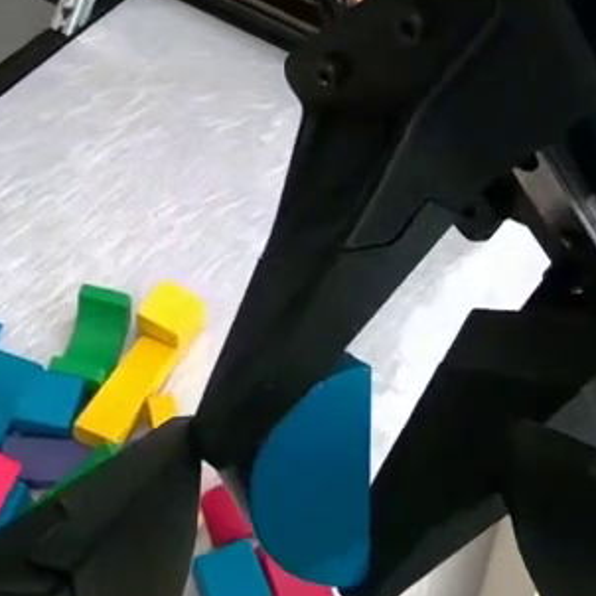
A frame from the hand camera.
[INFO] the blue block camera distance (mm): 97
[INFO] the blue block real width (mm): 19
